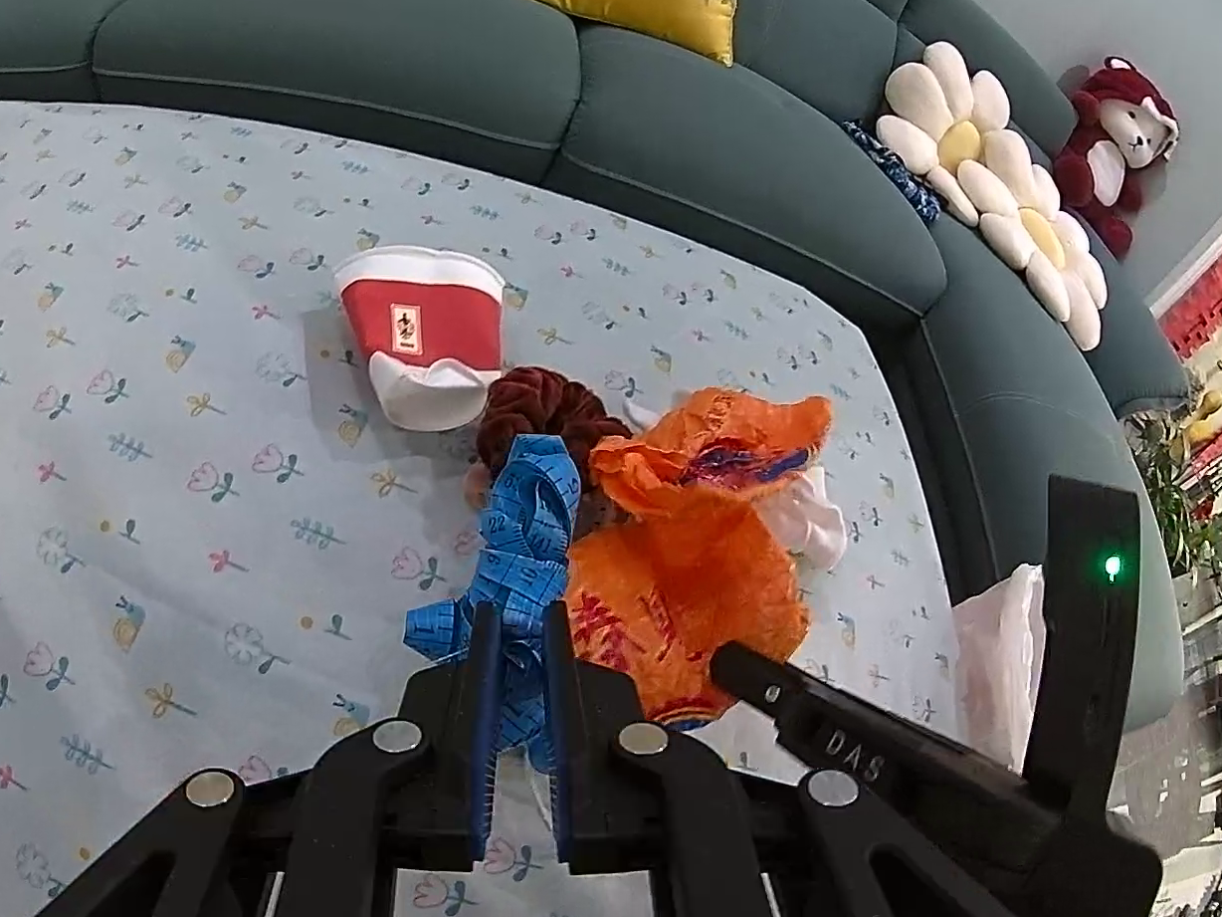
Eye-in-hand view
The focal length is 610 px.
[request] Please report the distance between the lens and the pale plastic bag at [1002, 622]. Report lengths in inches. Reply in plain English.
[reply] The pale plastic bag at [1002, 622] is at a depth of 12.5 in.
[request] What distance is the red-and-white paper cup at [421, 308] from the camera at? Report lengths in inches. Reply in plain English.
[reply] From where the picture was taken, the red-and-white paper cup at [421, 308] is about 11.5 in away.
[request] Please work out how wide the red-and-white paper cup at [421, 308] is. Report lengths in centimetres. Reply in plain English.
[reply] Side to side, the width of the red-and-white paper cup at [421, 308] is about 7.0 cm.
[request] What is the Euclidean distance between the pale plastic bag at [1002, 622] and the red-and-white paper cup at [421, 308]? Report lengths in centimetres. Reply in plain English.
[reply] Between the pale plastic bag at [1002, 622] and the red-and-white paper cup at [421, 308], the distance is 42.7 cm.
